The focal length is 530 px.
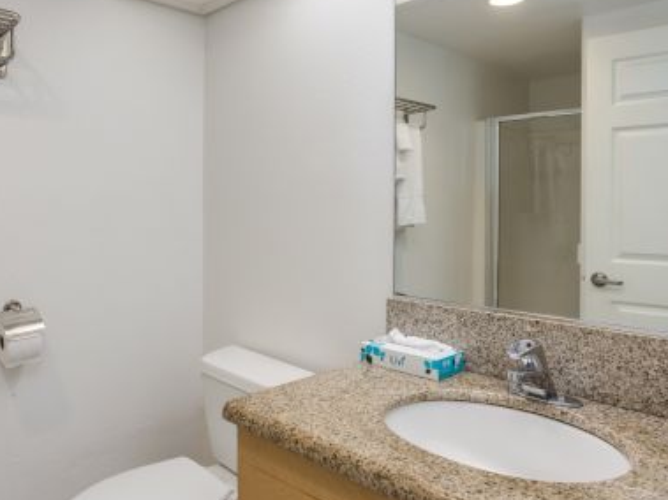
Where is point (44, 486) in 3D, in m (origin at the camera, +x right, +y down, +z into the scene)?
(-0.95, 0.78, 1.70)

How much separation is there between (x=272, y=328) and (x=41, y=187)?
898mm

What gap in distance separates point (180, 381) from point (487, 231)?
52.0 inches

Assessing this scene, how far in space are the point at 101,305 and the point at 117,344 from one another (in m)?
0.16

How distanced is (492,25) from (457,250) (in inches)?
22.1

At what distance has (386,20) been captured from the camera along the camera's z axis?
1.46m

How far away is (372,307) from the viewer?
156cm

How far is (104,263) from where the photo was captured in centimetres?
180

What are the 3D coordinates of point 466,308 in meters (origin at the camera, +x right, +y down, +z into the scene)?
(0.31, 0.14, 1.35)

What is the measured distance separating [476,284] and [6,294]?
1382 millimetres

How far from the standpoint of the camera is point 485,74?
135 centimetres

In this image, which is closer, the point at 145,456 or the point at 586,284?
the point at 586,284

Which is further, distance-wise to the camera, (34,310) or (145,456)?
(145,456)

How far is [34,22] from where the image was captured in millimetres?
1553

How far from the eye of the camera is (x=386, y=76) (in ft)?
4.83

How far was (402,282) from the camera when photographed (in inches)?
58.8

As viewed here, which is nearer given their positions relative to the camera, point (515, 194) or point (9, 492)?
point (515, 194)

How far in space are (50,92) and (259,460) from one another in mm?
1333

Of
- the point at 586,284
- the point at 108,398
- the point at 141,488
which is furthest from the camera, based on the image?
the point at 108,398

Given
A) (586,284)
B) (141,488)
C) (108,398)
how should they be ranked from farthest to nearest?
(108,398) > (141,488) > (586,284)

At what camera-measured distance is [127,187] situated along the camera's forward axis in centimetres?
184

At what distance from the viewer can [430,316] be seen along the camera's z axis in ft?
4.64

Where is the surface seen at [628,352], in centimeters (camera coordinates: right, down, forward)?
(55, 19, 112)
